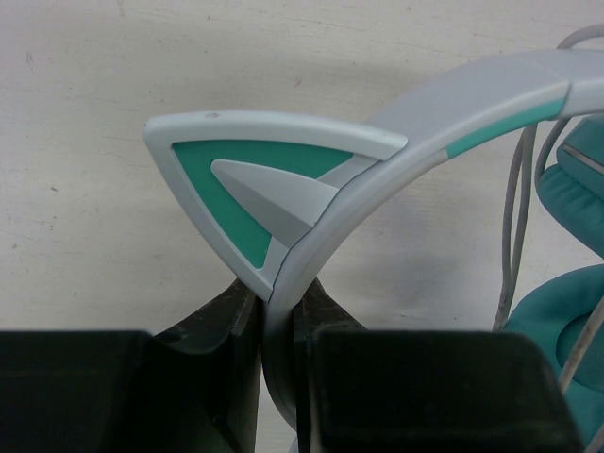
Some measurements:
Give the depth of the headband seen at [453, 104] relative to the camera.
A. 7.7 centimetres
B. 4.2 centimetres
=> A. 7.7 centimetres
how far away is the spot at pixel [253, 362] from the camera in this shot
A. 29.8 centimetres
B. 10.2 centimetres
C. 17.4 centimetres
=> B. 10.2 centimetres
The spot at pixel [410, 420] nearer to the lens than the spot at pixel [527, 74]?
A. No
B. Yes
=> B. Yes
Along the viewing direction, how far away is the spot at pixel [47, 96]?
A. 12.8 centimetres
B. 22.8 centimetres
=> B. 22.8 centimetres
Of the spot at pixel [223, 186] and the spot at pixel [182, 293], which is a longer way from the camera?
A. the spot at pixel [223, 186]
B. the spot at pixel [182, 293]
=> B. the spot at pixel [182, 293]
In this photo, does the spot at pixel [483, 95] lie less than 13 centimetres from the point the shot was taken from?
A. No
B. Yes
=> B. Yes
Distance of the spot at pixel [223, 186] relative to the headband seen at [453, 104]?
A. 8.2 centimetres
B. 5.2 centimetres
=> B. 5.2 centimetres
